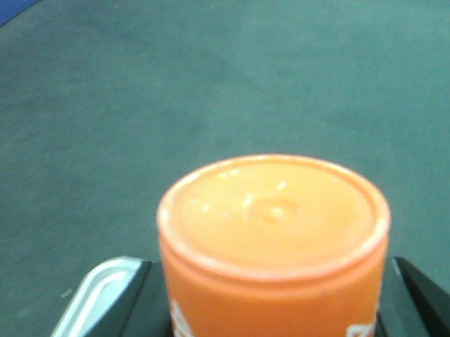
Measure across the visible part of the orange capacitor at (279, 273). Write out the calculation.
True size ≈ 3.9 cm
Endpoints: (164, 273), (381, 273)
Size in pixels = 381 - 164 = 217 px
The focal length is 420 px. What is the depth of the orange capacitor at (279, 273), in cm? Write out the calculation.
Depth = focal length * true size / size in pixels = 420 * 3.9 / 217 = 7.5 cm
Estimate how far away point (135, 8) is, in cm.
55.0
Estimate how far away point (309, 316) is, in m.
0.070
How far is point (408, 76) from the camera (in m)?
0.482
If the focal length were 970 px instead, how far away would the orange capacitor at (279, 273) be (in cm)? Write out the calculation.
Depth = focal length * true size / size in pixels = 970 * 3.9 / 217 = 17.4 cm
